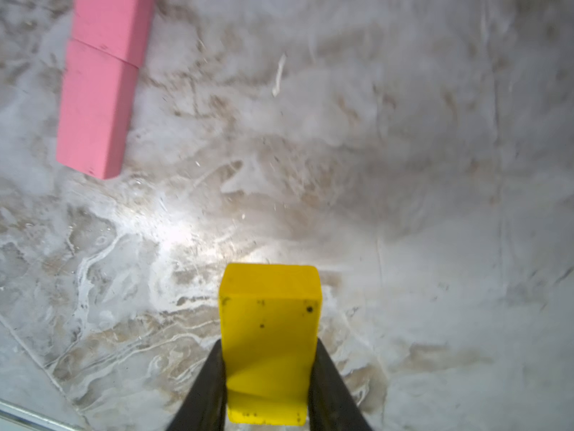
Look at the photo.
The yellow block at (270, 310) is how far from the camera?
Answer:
2.8 in
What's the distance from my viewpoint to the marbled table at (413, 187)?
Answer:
5.8 in
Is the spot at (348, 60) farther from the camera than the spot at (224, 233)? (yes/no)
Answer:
no
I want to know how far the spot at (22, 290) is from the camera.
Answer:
6.4 in
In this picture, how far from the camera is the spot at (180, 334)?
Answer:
6.9 in
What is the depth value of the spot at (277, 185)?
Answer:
5.7 in
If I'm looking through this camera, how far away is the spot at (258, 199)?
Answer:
5.8 in
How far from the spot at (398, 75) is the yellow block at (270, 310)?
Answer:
5.0 in
